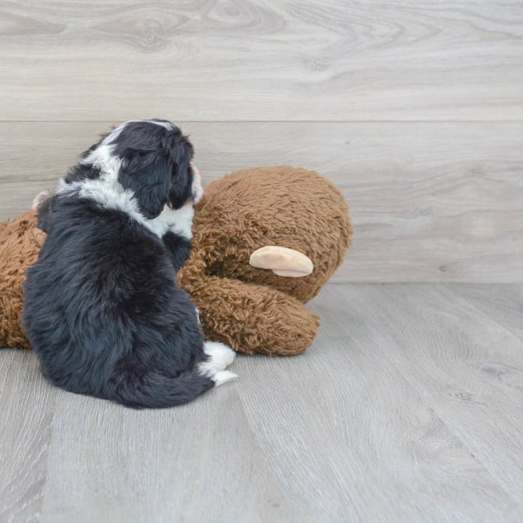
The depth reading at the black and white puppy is 90 centimetres.
